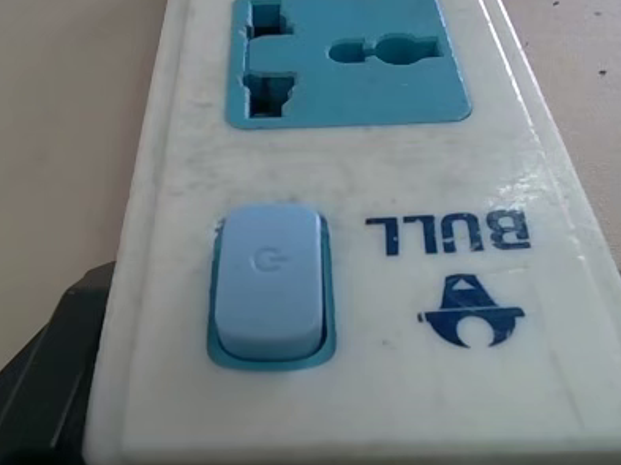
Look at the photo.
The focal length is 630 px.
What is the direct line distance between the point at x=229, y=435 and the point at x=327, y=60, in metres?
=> 0.055 meters
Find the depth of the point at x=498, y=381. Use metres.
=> 0.060 meters
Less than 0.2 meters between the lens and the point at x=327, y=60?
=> yes
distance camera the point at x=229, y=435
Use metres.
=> 0.057 meters
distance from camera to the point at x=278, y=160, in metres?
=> 0.077 meters
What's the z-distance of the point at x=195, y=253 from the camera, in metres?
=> 0.068 meters
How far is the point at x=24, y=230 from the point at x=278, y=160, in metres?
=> 0.063 meters
